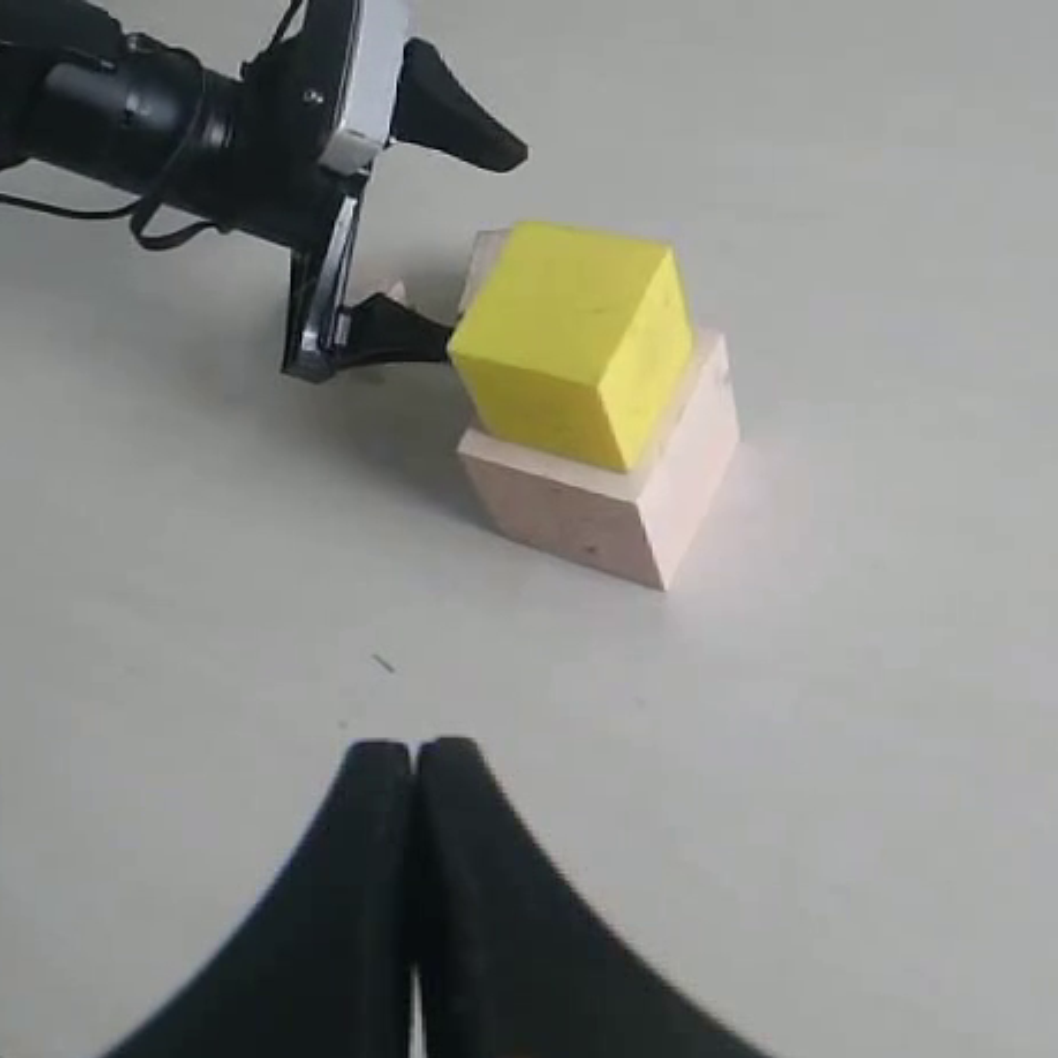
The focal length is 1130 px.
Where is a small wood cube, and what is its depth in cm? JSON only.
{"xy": [625, 524], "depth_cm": 43.7}
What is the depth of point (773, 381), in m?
0.514
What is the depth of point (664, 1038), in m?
0.067
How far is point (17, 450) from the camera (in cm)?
65.3
